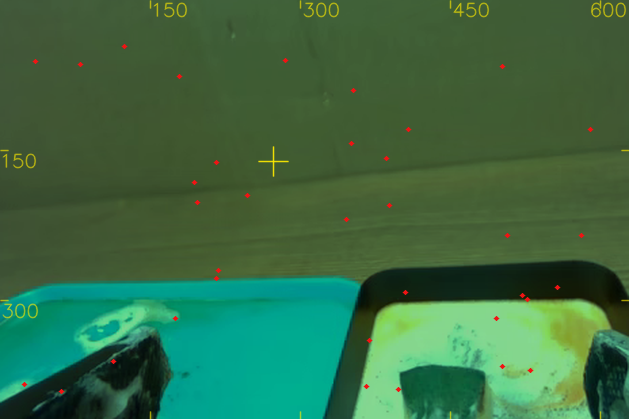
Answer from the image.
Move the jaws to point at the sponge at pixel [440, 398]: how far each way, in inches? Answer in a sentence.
For a straight-on approach to the sponge at pixel [440, 398], shift the end effector 1.5 inches right and 5.6 inches down.

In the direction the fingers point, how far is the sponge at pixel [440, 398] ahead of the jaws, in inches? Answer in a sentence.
Depth-wise, along the approach, the sponge at pixel [440, 398] lies in front of the fingers by 4.3 inches.

